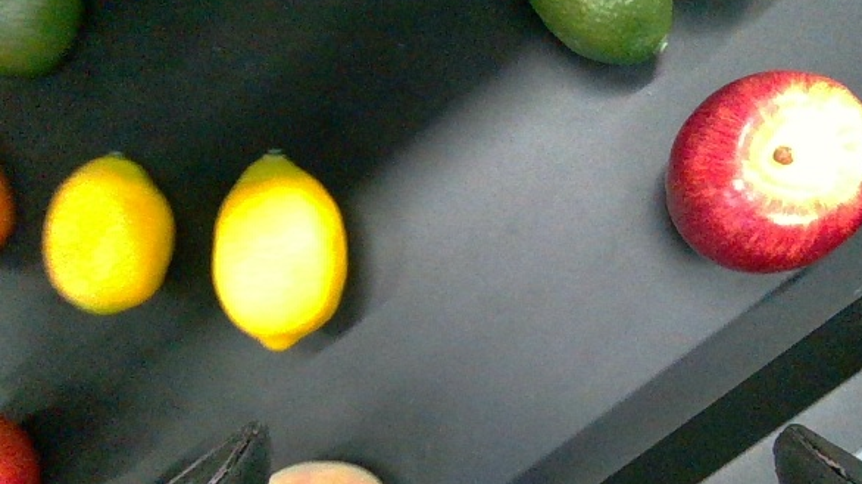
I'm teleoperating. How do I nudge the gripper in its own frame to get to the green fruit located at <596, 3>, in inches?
1.9 in to the right, 2.3 in up, 8.9 in forward
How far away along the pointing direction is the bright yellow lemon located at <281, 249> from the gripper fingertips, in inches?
7.0 in
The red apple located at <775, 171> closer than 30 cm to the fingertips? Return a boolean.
true
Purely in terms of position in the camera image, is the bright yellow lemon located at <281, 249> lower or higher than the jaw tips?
higher
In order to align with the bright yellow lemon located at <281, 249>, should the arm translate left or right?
left
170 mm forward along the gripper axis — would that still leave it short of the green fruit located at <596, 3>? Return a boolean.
true
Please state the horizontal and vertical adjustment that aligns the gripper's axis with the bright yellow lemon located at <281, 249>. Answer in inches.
3.9 in to the left, 1.6 in down
